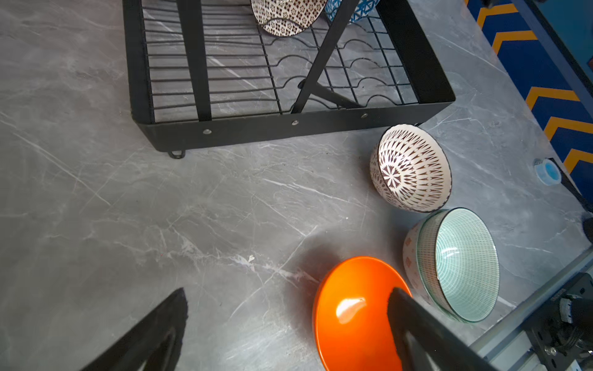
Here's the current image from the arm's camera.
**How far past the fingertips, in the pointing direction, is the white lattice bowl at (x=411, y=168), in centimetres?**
Around 23 cm.

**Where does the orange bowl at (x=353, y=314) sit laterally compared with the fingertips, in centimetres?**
8 cm to the right.

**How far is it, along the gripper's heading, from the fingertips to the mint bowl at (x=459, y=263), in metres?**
Around 0.14 m.

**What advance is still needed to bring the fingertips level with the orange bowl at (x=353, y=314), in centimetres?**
Around 9 cm.

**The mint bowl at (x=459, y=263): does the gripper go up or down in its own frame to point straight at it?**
Down.

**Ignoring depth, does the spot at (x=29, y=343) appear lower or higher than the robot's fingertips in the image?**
Lower.

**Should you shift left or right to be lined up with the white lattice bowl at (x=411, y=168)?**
Right.

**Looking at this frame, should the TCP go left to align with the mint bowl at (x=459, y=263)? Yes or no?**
No.

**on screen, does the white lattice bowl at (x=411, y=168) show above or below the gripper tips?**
Above.

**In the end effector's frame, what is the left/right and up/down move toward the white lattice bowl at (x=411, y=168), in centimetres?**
19 cm to the right; 4 cm down.

